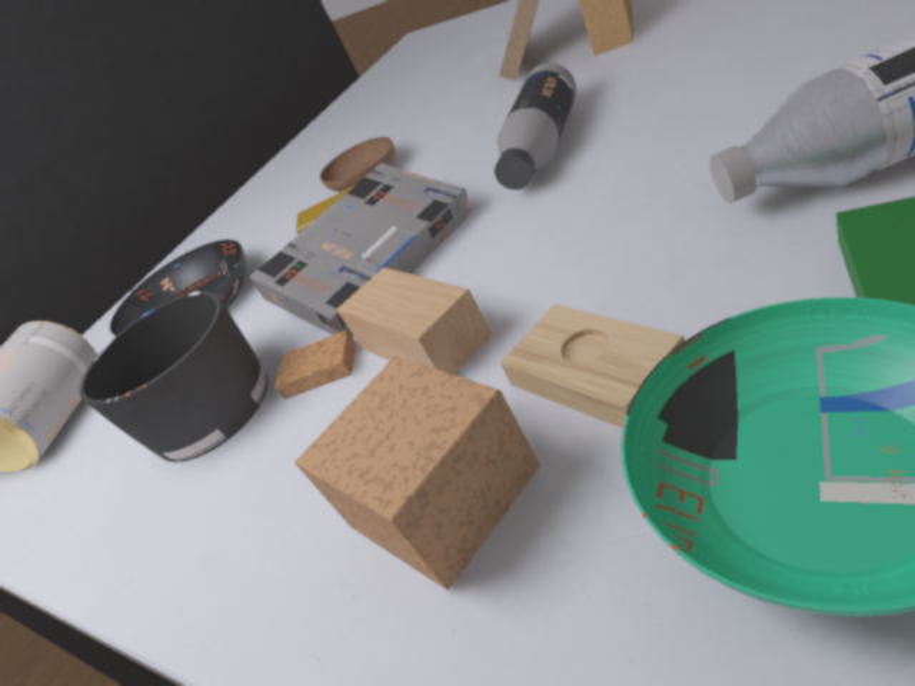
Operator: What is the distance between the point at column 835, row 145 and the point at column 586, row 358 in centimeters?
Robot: ~17.5 cm
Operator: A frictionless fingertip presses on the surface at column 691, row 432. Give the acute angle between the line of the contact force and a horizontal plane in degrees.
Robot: ~54°
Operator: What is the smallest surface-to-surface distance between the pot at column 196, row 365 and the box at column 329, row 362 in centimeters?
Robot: ~1.6 cm
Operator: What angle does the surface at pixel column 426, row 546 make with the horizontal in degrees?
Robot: ~90°
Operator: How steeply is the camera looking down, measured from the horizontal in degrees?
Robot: ~35°
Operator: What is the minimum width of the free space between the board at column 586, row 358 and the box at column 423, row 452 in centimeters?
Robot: ~3.7 cm
